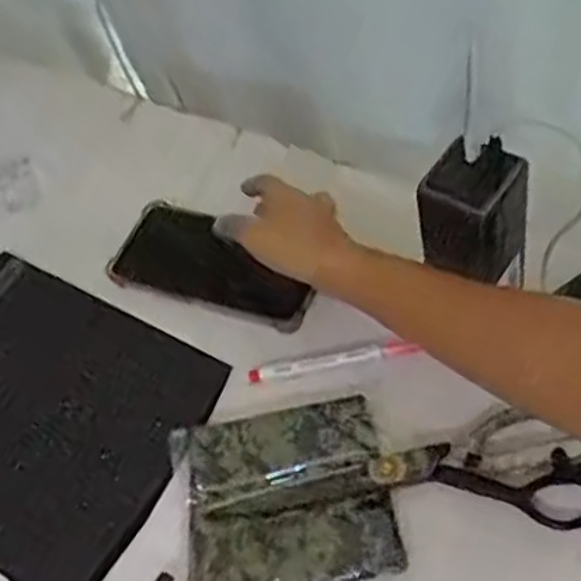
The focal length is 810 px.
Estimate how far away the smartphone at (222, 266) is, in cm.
61.1
